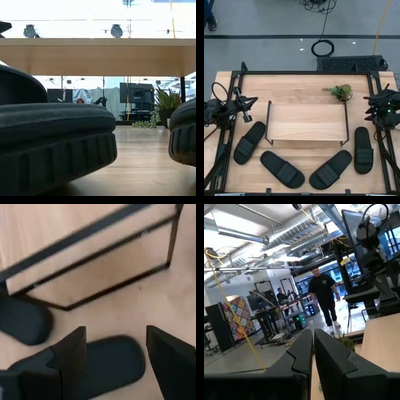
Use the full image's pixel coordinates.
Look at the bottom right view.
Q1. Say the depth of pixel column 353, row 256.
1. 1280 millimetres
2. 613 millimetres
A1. 1.

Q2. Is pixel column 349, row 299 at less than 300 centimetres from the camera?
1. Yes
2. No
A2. 1.

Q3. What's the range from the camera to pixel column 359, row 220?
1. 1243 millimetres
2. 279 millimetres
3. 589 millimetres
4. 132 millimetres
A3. 1.

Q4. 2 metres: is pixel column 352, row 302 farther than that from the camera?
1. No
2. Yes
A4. 1.

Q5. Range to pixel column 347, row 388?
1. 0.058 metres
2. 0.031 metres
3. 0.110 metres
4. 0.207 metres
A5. 1.

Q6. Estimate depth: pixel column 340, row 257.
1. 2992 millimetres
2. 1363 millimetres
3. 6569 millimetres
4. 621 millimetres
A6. 2.

